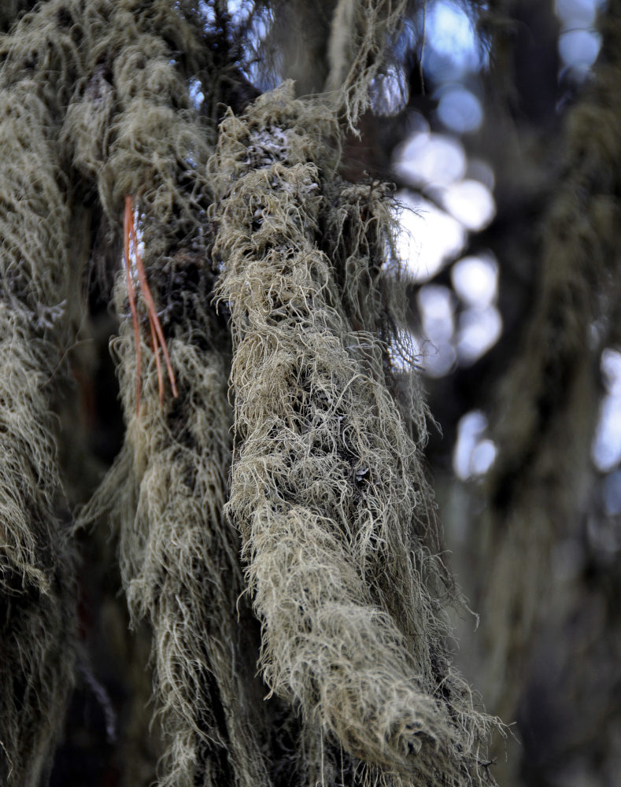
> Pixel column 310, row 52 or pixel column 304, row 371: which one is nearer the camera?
pixel column 304, row 371
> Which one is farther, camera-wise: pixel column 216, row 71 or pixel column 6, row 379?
pixel column 216, row 71
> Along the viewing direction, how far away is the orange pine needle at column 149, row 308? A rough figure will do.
~600 mm
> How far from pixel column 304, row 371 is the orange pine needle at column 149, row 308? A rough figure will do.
~127 mm
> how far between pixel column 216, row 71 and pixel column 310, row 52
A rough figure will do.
~82 mm
